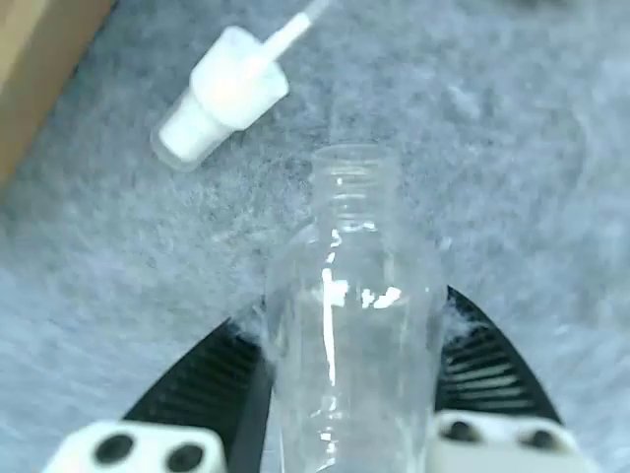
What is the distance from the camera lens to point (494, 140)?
0.469 ft

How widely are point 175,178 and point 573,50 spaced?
0.132 metres

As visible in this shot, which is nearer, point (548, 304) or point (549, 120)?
point (549, 120)

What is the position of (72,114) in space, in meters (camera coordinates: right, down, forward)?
(-0.082, -0.041, 0.150)

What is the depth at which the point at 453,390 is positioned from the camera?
90mm

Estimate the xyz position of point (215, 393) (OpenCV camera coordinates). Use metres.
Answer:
(-0.021, 0.033, 0.093)

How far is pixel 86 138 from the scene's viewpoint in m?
0.155

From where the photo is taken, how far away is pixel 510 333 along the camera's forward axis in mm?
184

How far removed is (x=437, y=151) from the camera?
0.146 metres

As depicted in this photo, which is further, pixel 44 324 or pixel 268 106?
pixel 44 324

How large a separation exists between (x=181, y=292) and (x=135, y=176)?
5.3 cm

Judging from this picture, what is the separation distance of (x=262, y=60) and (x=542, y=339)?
15.5 cm

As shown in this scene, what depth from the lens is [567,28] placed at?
0.125m

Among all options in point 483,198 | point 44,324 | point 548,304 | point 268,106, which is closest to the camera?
point 268,106

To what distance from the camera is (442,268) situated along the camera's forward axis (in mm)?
170

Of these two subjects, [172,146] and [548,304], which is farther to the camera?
[548,304]

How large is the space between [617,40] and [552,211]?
0.181 feet

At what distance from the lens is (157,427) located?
80 millimetres

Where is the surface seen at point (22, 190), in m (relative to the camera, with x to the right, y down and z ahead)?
(-0.110, -0.017, 0.167)

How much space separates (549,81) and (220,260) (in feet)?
0.422

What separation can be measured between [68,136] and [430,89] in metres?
0.123

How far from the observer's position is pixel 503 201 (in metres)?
0.154

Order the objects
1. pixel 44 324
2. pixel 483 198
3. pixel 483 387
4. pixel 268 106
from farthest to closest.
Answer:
pixel 44 324
pixel 483 198
pixel 268 106
pixel 483 387
